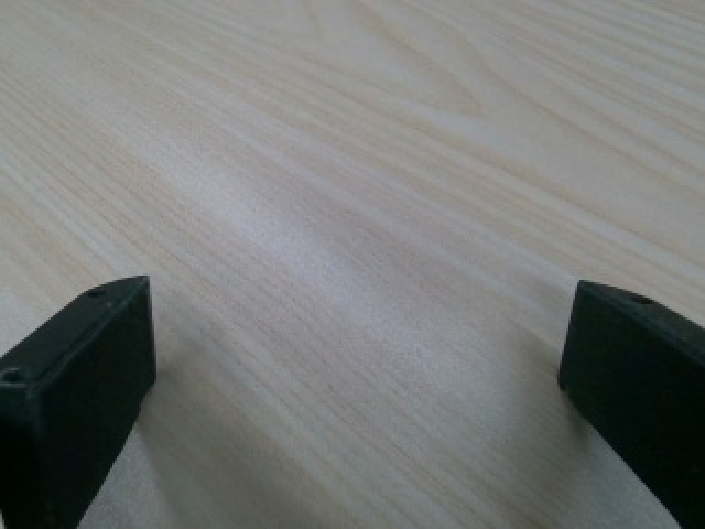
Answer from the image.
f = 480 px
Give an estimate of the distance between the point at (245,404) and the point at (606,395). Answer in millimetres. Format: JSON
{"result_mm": 66}
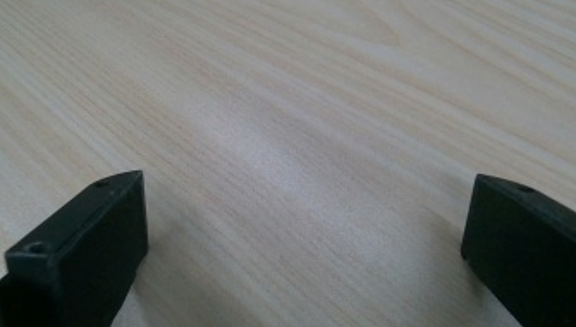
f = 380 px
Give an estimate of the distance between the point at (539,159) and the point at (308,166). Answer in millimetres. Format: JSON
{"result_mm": 72}
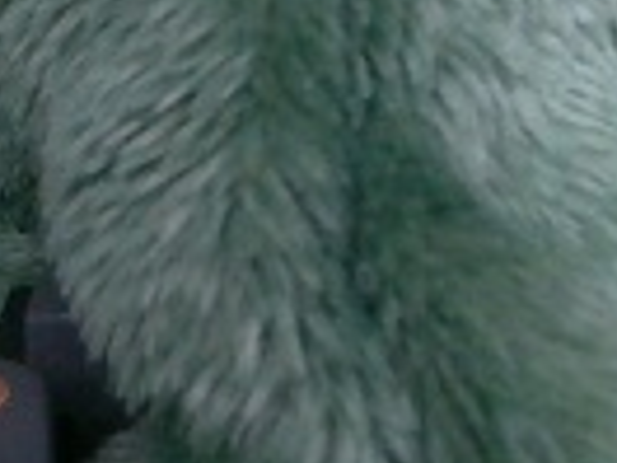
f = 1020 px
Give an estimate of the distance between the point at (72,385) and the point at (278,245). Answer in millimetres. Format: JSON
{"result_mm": 22}
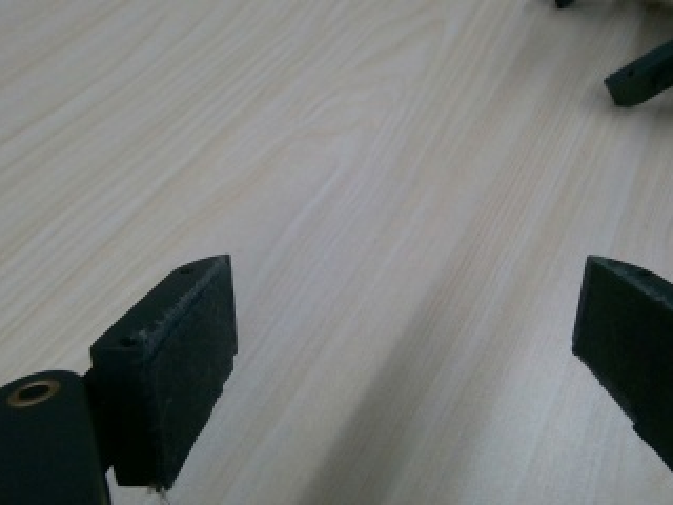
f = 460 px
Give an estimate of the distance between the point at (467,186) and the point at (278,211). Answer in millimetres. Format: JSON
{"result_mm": 87}
